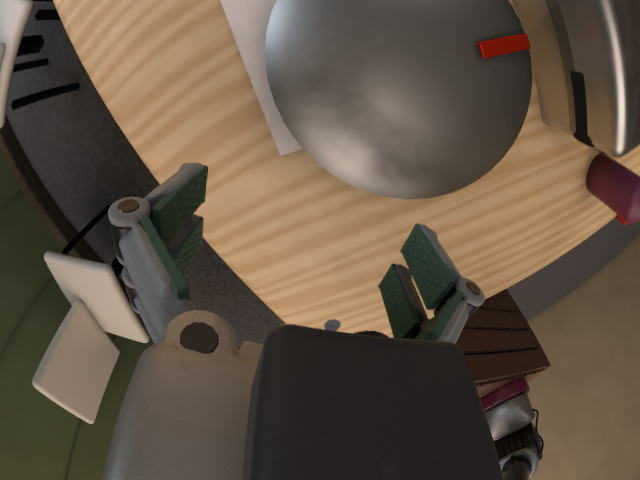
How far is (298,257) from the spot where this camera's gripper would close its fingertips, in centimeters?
13.0

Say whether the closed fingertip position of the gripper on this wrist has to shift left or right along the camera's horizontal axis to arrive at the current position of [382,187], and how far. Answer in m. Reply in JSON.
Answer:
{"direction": "right", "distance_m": 0.053}

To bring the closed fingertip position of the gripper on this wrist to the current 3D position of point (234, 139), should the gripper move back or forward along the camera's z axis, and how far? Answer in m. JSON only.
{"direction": "forward", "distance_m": 0.053}

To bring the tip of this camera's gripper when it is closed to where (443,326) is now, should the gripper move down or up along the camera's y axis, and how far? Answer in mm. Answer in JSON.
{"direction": "down", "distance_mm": 31}

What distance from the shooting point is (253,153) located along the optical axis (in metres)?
0.197

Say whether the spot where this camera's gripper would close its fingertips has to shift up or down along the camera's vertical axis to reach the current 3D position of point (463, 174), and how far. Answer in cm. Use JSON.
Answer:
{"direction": "up", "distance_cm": 4.6}

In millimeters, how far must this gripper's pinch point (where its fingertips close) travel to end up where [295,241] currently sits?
116

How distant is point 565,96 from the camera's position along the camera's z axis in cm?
12.0

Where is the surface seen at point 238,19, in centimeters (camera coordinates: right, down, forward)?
(-6.0, -16.2, 12.8)

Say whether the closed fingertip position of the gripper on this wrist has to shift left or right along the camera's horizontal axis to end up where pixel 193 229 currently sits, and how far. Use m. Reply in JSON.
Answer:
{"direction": "left", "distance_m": 0.056}

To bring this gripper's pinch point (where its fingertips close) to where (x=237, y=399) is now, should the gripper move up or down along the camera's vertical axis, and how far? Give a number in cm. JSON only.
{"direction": "down", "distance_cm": 3.1}

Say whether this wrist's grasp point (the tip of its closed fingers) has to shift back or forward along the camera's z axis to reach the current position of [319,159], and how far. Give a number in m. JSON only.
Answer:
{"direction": "forward", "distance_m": 0.026}

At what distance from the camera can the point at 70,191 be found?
957 mm

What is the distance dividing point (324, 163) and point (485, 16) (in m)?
0.158

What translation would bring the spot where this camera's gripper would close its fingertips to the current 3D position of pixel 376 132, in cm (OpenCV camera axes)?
(4.3, -6.4, 0.9)

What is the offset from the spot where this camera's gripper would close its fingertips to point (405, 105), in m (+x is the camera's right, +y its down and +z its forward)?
(0.060, -0.078, -0.003)

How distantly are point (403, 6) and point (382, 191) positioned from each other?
12.8 centimetres

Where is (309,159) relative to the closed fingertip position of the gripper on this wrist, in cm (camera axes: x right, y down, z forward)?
(-0.1, -6.4, 6.7)

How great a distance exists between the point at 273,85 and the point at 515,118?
6.94 inches

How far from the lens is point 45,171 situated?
85.0 cm
